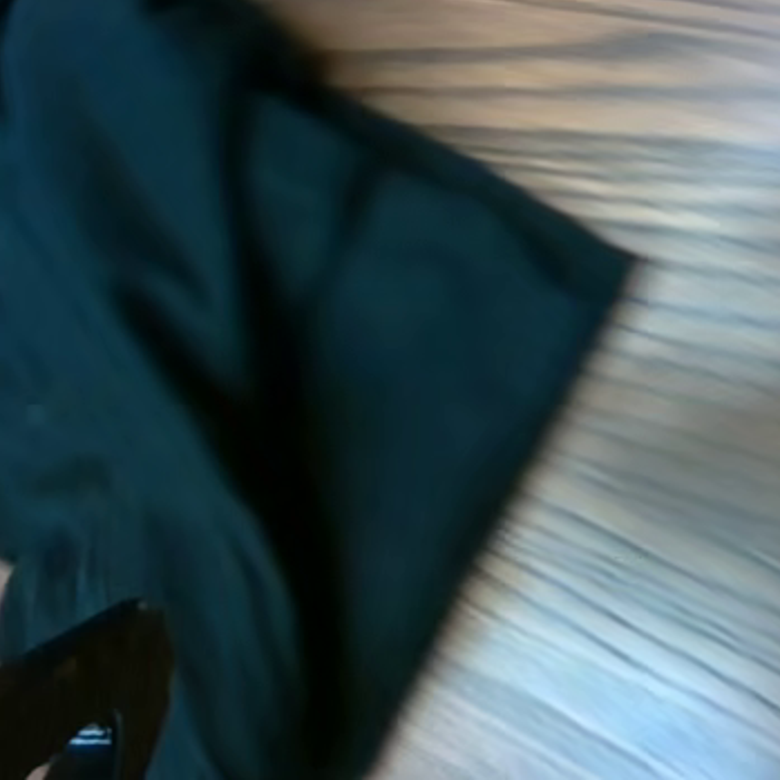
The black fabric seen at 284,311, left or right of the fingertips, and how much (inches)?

Left: 2.6 inches.

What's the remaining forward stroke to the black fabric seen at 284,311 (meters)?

0.139 meters.

